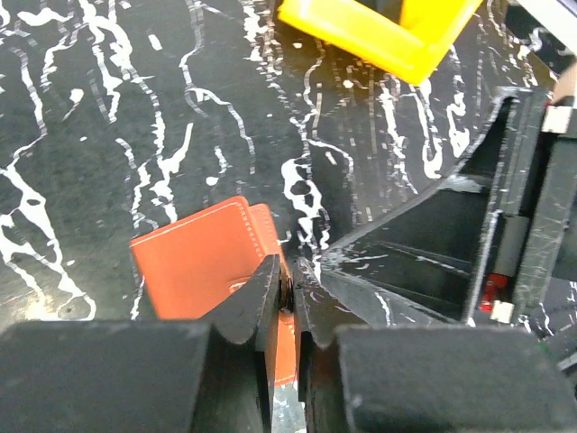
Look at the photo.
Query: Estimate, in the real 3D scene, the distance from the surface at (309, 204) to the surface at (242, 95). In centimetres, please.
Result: The surface at (309, 204) and the surface at (242, 95) are 8.9 cm apart.
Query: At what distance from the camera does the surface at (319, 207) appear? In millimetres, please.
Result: The surface at (319, 207) lies at roughly 254 mm from the camera.
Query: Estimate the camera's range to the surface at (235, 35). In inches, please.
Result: The estimated depth of the surface at (235, 35) from the camera is 9.7 in.
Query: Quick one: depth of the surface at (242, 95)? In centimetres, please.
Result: Relative to the camera, the surface at (242, 95) sits at a depth of 24.1 cm.
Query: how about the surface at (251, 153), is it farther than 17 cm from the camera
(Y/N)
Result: Y
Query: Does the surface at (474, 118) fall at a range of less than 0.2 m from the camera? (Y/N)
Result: N
